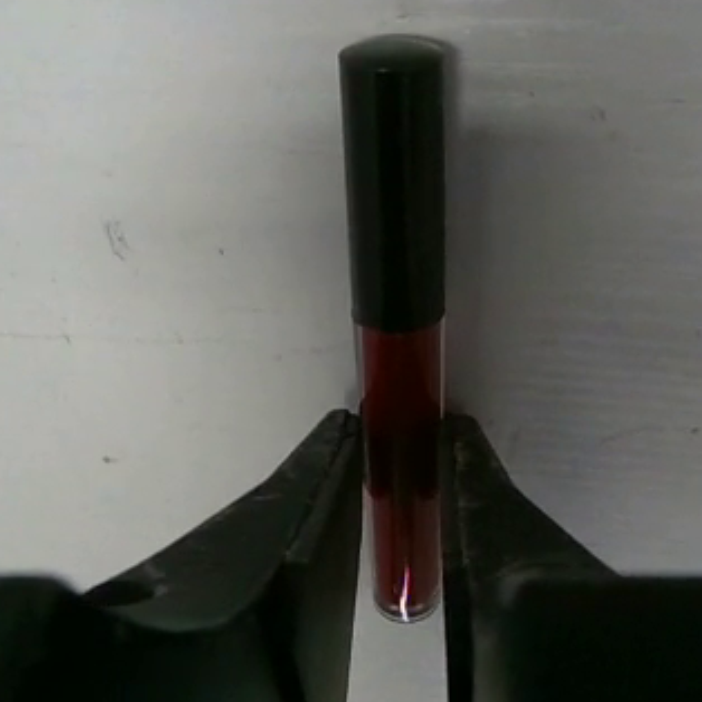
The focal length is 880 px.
The red lip-gloss tube seen at (394, 124) is at a depth of 11.2 cm.
The red lip-gloss tube seen at (394, 124) measures 1.3 cm across.
